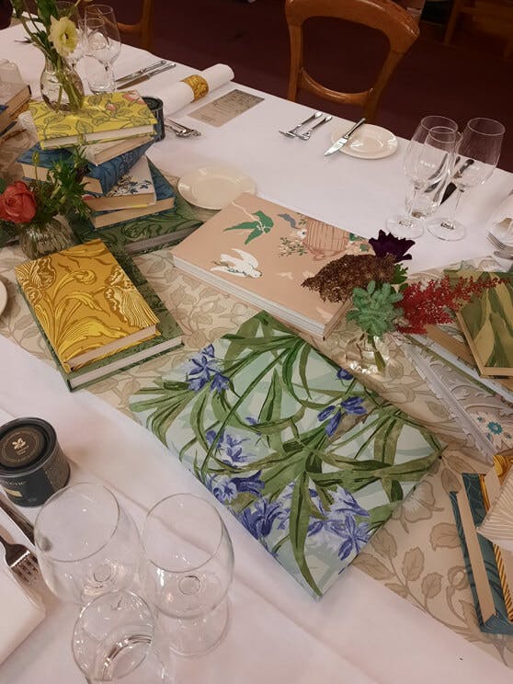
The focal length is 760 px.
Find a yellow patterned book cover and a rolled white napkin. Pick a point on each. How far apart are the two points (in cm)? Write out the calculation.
Yellow patterned book cover: pixel (85, 304), depth ≈ 113.2 cm
Rolled white napkin: pixel (195, 87), depth ≈ 166.7 cm
Gap across the image ≈ 51.3 cm
Depth gap = 166.7 - 113.2 = 53.5 cm
Straight-line distance = sqrt(gap across the image^2 + depth gap^2) = sqrt(51.3^2 + 53.5^2) = 74.1 cm
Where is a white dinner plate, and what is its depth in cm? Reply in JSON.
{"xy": [214, 186], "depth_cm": 144.8}
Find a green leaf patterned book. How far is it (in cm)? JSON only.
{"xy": [290, 444], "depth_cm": 101.3}
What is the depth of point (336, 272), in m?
1.050
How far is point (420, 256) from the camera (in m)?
1.323
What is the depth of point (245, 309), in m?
1.217
